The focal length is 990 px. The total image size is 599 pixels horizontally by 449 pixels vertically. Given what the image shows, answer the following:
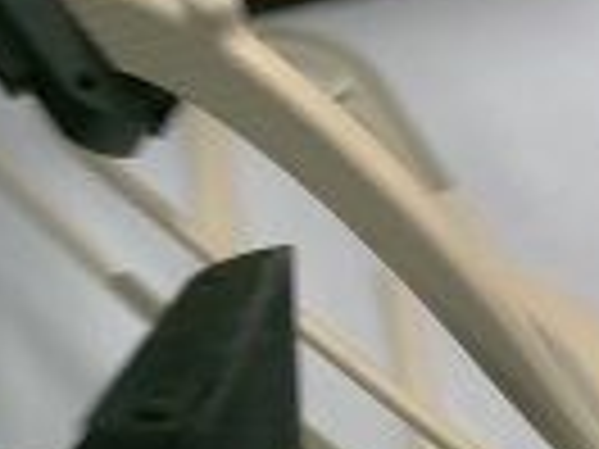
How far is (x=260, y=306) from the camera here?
9.3 cm

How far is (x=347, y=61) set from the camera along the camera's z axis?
1.269 feet

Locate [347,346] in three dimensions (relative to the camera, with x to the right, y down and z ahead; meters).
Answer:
(0.015, 0.036, 0.288)

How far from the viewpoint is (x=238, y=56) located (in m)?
0.15

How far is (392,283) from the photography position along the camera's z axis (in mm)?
310

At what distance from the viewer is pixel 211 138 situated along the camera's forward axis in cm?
36.5

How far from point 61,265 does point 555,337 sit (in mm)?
161

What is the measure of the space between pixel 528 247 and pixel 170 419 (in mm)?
249

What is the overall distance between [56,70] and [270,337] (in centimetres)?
9.7

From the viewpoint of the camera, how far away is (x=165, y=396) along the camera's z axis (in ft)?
0.26

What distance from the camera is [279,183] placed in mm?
349

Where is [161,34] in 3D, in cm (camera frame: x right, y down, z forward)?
(-2.1, -3.0, 16.4)

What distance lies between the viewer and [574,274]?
0.985 ft

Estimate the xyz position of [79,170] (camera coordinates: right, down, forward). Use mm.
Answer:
(-76, -19, 368)

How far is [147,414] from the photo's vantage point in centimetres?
7.7

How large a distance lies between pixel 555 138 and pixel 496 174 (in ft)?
0.09
